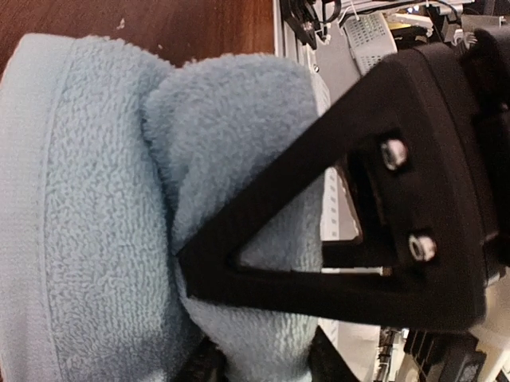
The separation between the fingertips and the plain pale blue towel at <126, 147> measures 0.082 m.
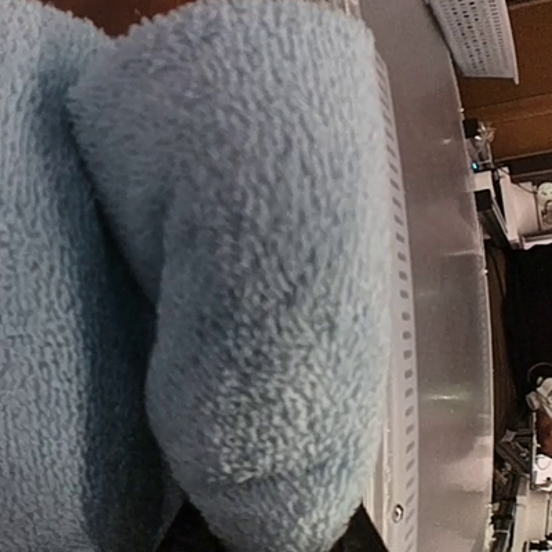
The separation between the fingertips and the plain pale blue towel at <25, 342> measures 0.062 m.
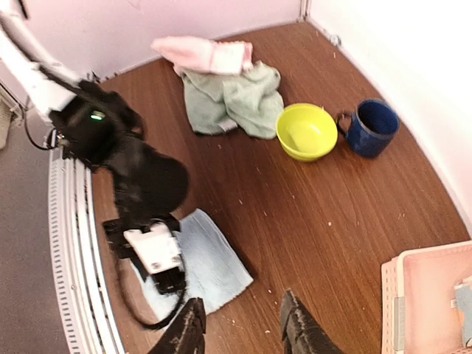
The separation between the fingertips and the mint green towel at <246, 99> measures 0.431 m.
